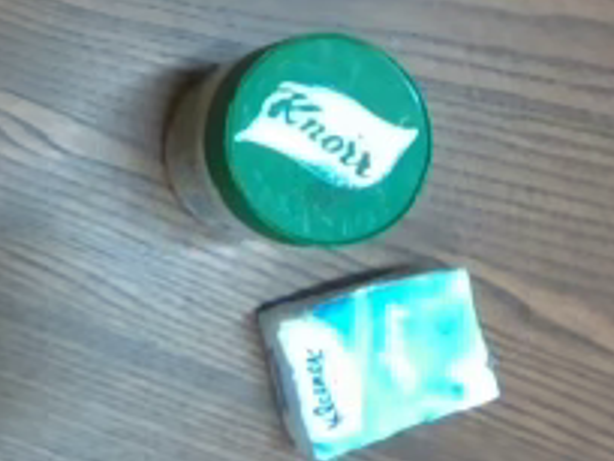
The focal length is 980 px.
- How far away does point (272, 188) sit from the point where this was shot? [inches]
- The depth is 11.8 inches.
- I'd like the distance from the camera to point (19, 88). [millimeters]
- The camera is 354 millimeters from point (19, 88).
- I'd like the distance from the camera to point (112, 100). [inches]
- It's roughly 14.4 inches from the lens.
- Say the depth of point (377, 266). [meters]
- Its depth is about 0.405 meters.
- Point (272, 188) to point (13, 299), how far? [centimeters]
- ~11.9 centimeters
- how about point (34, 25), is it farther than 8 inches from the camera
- yes
